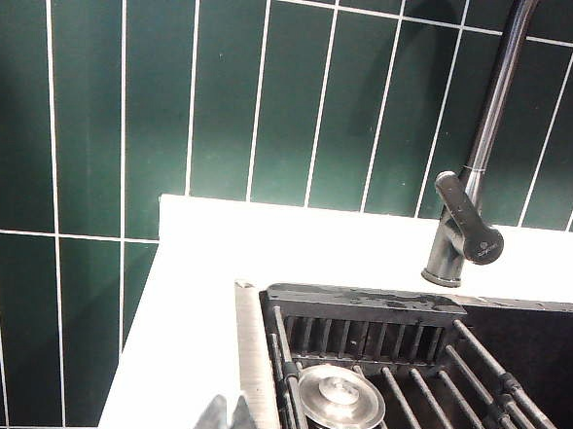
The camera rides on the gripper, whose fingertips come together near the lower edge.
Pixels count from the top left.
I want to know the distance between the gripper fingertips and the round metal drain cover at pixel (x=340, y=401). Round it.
33 centimetres
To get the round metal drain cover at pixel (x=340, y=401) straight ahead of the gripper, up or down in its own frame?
Down
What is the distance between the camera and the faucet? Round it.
46 centimetres
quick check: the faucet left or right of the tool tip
Right
